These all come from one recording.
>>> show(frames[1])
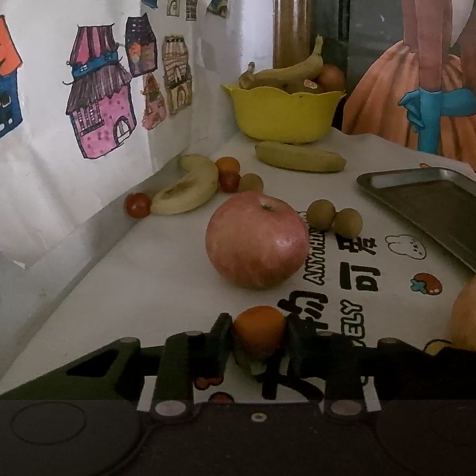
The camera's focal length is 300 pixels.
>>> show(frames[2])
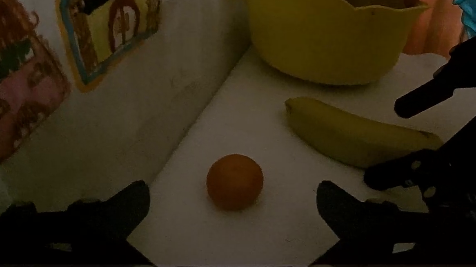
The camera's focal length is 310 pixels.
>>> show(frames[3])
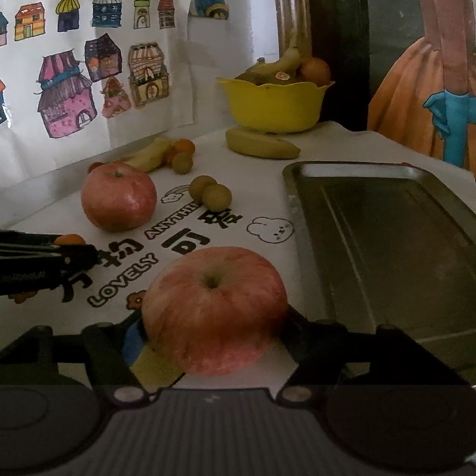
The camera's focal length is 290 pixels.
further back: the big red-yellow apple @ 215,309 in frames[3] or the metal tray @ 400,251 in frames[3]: metal tray
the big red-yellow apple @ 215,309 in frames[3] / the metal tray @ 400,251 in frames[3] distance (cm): 18.1
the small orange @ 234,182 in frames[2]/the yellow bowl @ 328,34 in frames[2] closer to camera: small orange
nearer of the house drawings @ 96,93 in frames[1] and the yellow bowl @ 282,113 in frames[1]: house drawings
